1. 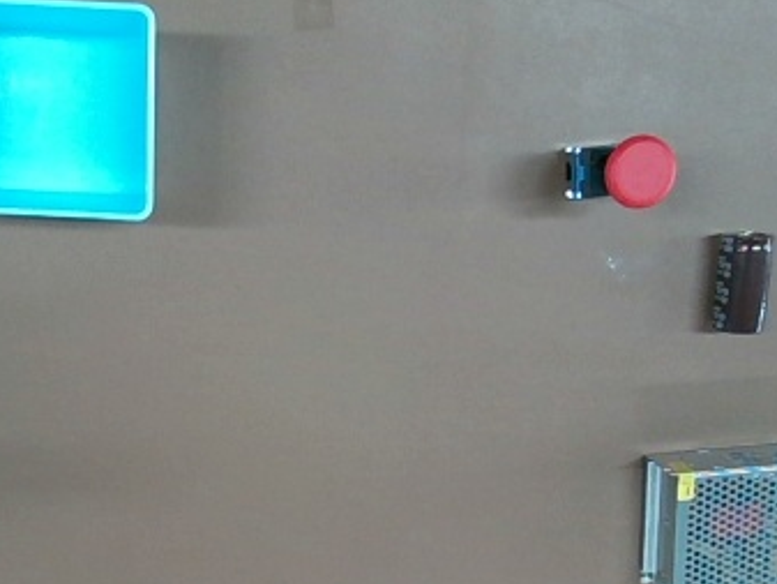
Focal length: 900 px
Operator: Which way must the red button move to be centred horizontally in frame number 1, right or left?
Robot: Left.
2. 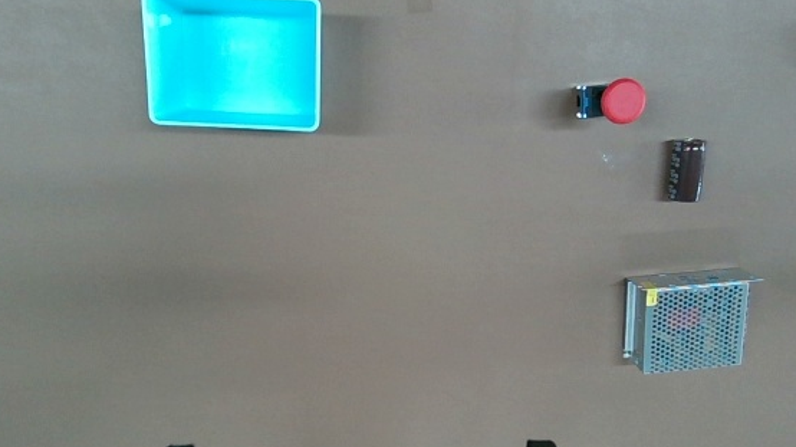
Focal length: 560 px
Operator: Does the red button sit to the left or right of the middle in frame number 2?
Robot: Right.
